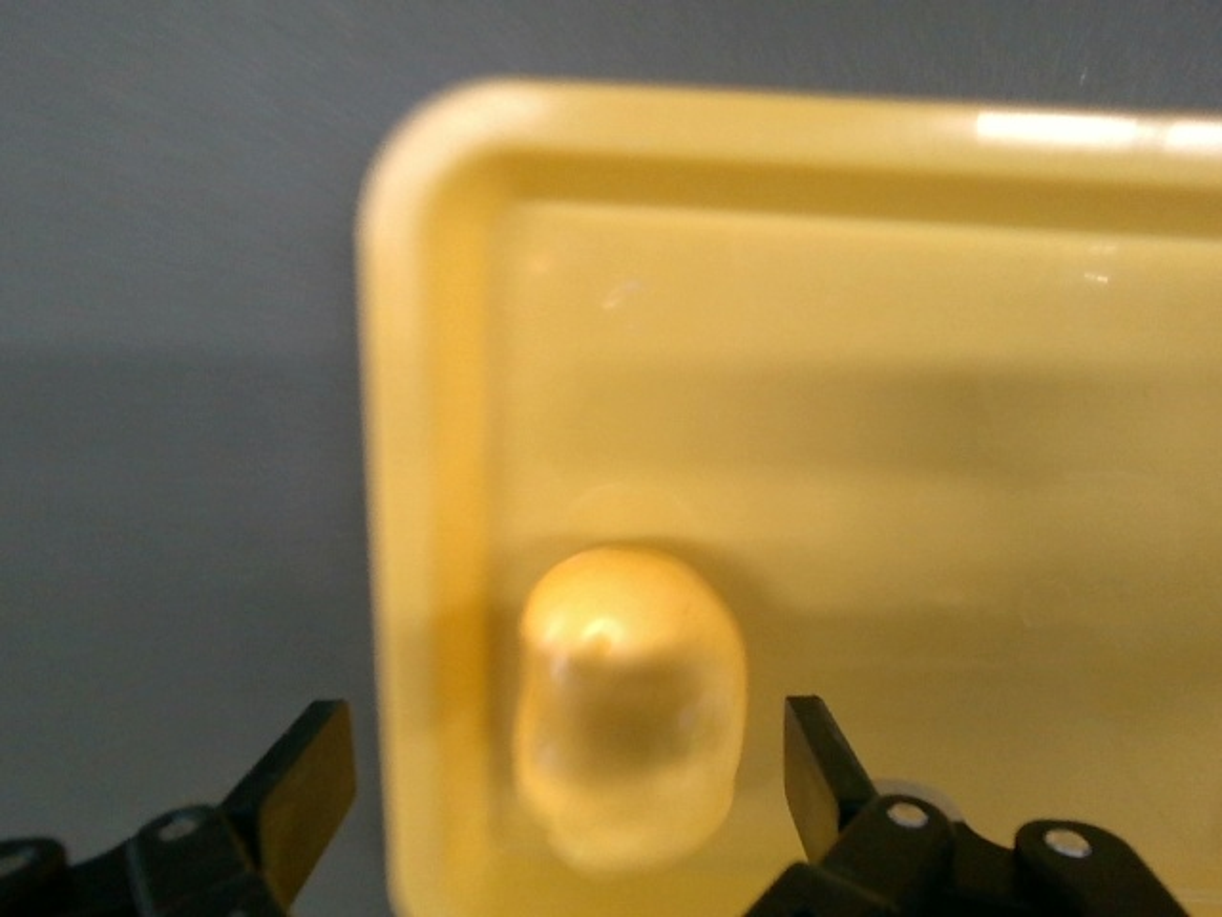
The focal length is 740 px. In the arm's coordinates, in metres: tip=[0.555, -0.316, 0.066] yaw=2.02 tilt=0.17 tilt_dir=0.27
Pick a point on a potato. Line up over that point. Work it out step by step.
Potato: pixel (631, 709)
Where the gripper would land: (578, 693)
Gap right in the picture ≈ 0.013 m
Gap up in the picture ≈ -0.004 m
Picture right, in the arm's axes = (cos(yaw), sin(yaw)) = (cos(2.02), sin(2.02)) = (-0.434, 0.901)
Picture up, in the arm's axes = (-sin(yaw), cos(yaw)) = (-0.901, -0.434)
Move = gap right × picture right + gap up × picture up = 0.013 × (-0.434, 0.901) + (-0.004) × (-0.901, -0.434) = (-0.002, 0.013) m
Goal = tip + move = (0.555, -0.316) + (-0.002, 0.013) = (0.553, -0.303) m
Length of the move = √((-0.002)² + 0.013²) = 0.013 m
Already lined up (within 0.02 m)? 0.013 < 0.02, so yes
